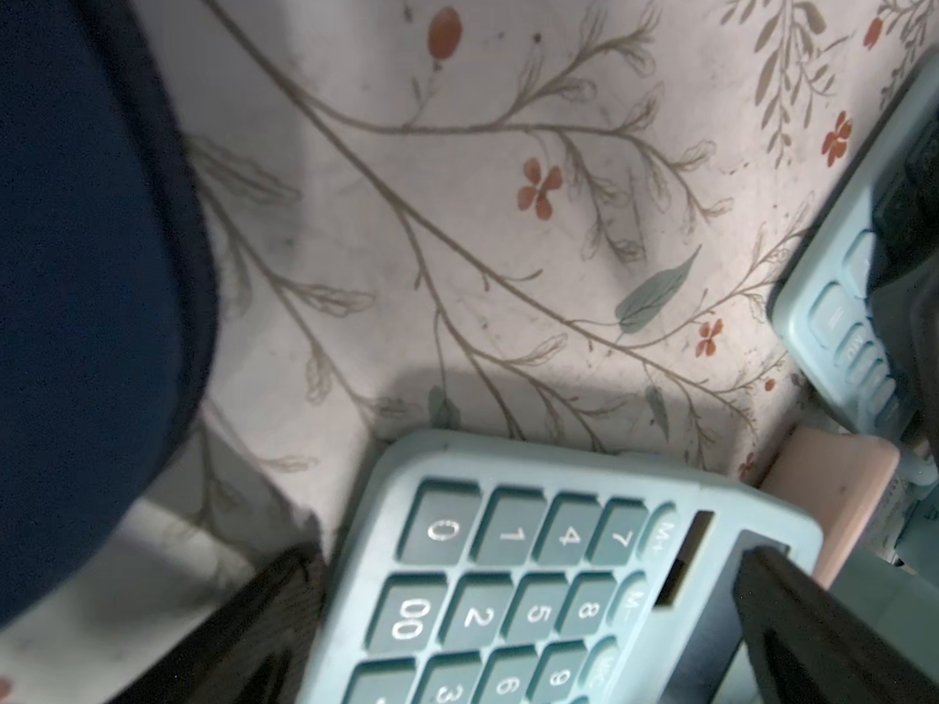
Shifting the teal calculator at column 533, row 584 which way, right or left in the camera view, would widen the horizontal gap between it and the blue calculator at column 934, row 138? Left
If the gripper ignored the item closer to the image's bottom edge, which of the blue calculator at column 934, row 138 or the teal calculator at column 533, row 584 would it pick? The blue calculator
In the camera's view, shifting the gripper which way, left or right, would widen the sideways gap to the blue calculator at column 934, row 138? Left
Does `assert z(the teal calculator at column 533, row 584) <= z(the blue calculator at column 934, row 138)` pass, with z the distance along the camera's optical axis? Yes
